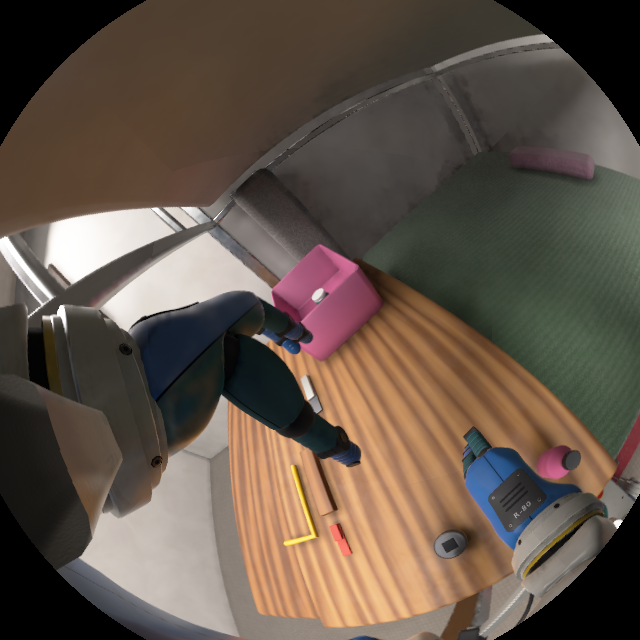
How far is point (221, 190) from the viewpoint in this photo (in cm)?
72.0

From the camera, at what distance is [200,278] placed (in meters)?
1.135

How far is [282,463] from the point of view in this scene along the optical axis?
519 millimetres

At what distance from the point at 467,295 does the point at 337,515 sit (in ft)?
2.389

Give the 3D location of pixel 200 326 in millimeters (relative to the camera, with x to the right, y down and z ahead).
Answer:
(-42, 2, 69)

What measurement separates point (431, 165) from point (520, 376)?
62.14 inches

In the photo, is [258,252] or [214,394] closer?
[214,394]

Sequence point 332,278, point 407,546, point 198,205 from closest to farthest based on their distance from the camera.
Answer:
point 407,546
point 198,205
point 332,278

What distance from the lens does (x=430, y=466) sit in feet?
0.990

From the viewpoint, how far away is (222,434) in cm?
182.1

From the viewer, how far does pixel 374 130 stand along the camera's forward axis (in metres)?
0.972

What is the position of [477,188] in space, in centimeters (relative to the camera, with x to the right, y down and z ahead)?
(87.0, -72.7, 83.6)

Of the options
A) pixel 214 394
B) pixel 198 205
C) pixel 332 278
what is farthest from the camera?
pixel 332 278

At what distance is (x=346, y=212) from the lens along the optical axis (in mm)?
1208

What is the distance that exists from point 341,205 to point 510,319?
1.071 m

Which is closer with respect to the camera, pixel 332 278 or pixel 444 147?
pixel 332 278

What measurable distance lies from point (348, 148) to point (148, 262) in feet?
4.126

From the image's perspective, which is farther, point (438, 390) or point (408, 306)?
point (408, 306)

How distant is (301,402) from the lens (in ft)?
0.315

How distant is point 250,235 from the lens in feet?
3.661

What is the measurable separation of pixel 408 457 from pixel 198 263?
1.285 metres

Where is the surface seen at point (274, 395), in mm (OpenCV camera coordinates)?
(-19, 31, 84)

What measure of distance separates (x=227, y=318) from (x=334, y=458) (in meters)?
0.102
